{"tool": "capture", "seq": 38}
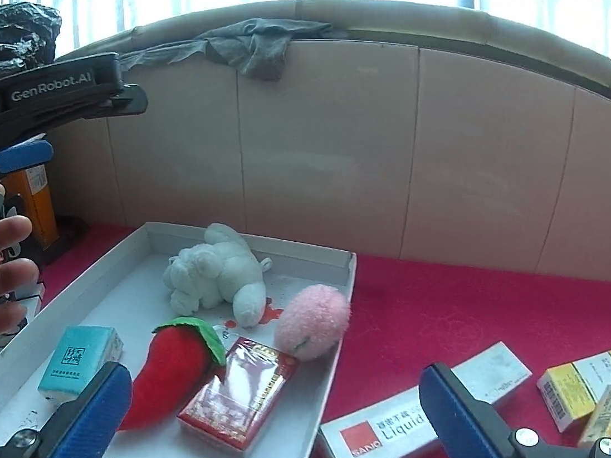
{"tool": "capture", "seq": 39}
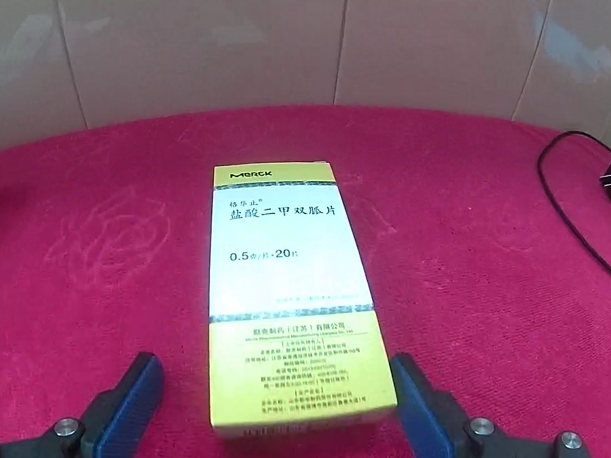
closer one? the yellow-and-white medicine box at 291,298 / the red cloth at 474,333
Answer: the yellow-and-white medicine box
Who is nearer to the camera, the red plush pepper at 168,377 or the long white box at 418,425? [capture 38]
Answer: the long white box
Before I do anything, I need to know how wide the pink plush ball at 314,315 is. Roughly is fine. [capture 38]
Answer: 5 cm
